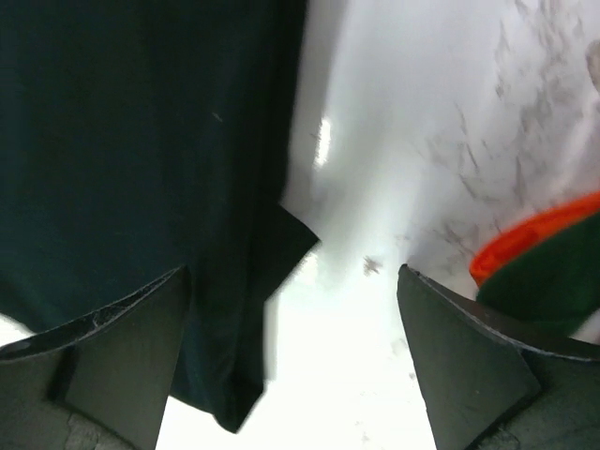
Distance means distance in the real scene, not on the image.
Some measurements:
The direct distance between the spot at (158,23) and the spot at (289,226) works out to 96 millimeters.
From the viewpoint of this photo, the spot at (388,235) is 150 millimeters away.
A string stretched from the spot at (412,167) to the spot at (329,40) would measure 56 millimeters.
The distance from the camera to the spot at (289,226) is 163 millimeters.
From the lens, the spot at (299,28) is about 136 millimeters away.
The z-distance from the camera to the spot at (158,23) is 142 millimeters.
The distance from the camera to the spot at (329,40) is 134 millimeters.
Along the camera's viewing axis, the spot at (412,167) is 138 millimeters out.
